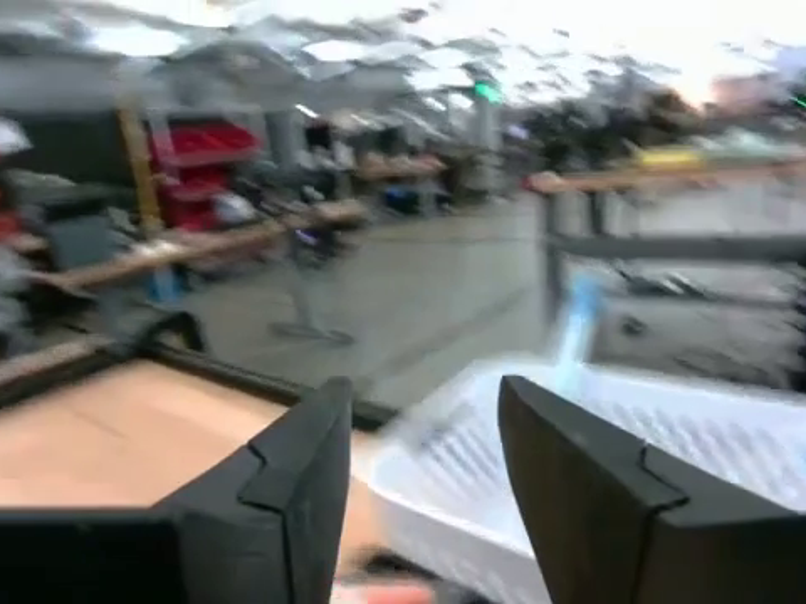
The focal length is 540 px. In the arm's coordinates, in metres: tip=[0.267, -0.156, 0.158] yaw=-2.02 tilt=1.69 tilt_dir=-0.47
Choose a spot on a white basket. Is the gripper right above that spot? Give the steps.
White basket: pixel (783, 447)
Spot straight below the gripper: below the picture
Gap right in the picture ≈ 0.163 m
Gap up in the picture ≈ 0.118 m
Picture right, in the arm's axes = (cos(yaw), sin(yaw)) = (cos(-2.02), sin(-2.02)) = (-0.434, -0.901)
Picture up, in the arm's axes = (-sin(yaw), cos(yaw)) = (0.901, -0.434)
Move = gap right × picture right + gap up × picture up = 0.163 × (-0.434, -0.901) + 0.118 × (0.901, -0.434) = (0.036, -0.198) m
Target = tip + move = (0.267, -0.156) + (0.036, -0.198) = (0.303, -0.354) m
Distance to move = √(0.036² + (-0.198)²) = 0.201 m
Lined up (within 0.02 m)? 0.201 ≥ 0.02, so no
